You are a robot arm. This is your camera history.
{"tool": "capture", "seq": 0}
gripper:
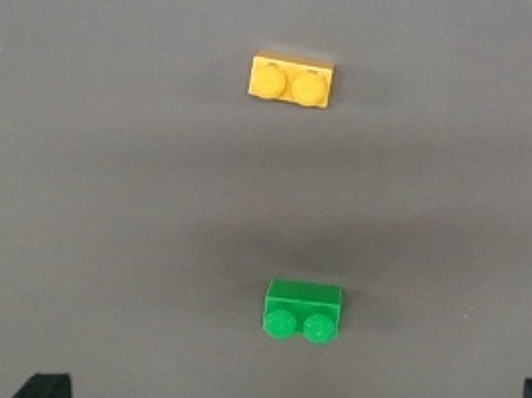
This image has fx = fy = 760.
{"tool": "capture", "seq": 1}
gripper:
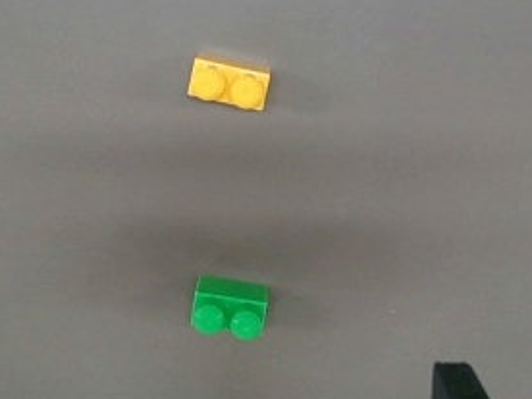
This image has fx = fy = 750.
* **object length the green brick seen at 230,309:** 6.2 cm
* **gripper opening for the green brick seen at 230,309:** 4.4 cm
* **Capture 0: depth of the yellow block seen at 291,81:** 59.5 cm
